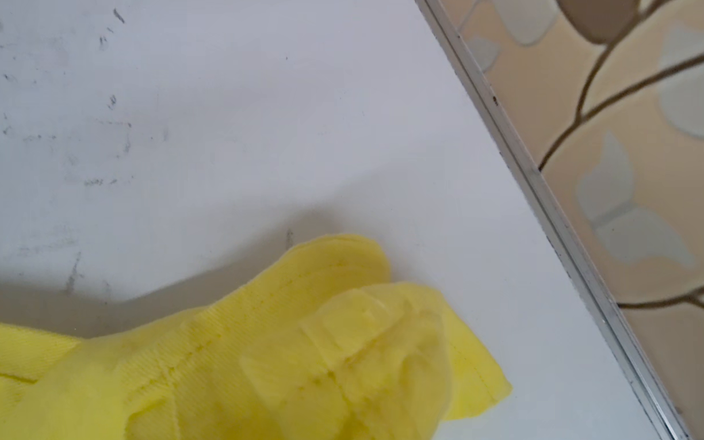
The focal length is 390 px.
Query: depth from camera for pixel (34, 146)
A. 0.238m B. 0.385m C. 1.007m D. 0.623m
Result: A
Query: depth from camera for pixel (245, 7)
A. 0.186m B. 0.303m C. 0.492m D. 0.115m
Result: B
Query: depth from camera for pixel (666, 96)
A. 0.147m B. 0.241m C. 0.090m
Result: B
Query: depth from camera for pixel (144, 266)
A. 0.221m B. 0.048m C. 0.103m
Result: A
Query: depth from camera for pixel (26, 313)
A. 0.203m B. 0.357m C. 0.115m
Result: A
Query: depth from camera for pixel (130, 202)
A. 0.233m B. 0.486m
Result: A
